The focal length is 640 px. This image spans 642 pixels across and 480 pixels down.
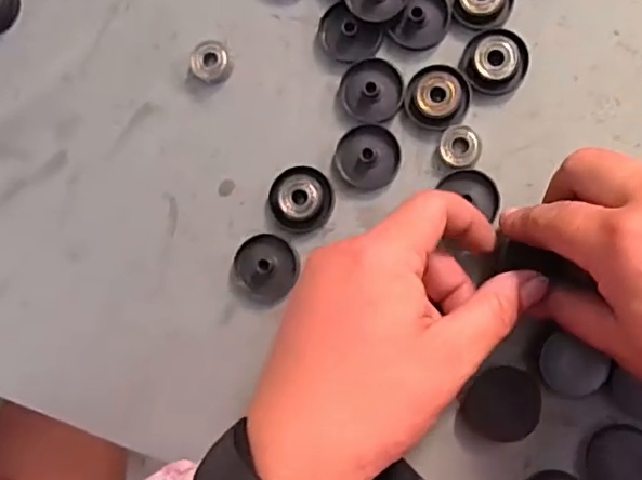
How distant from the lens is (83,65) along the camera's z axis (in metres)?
0.378

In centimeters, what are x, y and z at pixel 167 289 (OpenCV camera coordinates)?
(-7.7, 2.6, 35.5)

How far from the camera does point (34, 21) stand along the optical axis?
15.31 inches

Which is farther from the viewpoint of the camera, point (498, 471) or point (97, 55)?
point (97, 55)

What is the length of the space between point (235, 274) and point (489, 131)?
0.492 feet

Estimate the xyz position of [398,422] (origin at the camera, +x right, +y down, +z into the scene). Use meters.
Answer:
(0.029, 0.066, 0.231)

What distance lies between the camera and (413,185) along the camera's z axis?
0.324 m

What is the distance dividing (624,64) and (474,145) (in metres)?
0.086

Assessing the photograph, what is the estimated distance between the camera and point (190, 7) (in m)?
0.363

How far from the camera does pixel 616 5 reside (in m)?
0.303

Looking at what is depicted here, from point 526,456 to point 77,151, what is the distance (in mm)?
286

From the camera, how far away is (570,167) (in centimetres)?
25.3

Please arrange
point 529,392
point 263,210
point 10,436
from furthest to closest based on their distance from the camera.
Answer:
point 10,436, point 263,210, point 529,392

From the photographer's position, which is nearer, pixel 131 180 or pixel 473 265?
pixel 473 265

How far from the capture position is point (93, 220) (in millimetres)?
370

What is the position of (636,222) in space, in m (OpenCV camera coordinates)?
(0.108, -0.006, 0.205)

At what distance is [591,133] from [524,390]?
132 millimetres

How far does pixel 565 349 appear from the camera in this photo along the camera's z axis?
28.0 centimetres

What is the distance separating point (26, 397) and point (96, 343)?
0.044m

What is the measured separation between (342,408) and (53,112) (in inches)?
9.68

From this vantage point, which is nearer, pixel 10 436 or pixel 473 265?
pixel 473 265

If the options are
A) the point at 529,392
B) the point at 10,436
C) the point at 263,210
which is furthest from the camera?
the point at 10,436

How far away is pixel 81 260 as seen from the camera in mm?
366
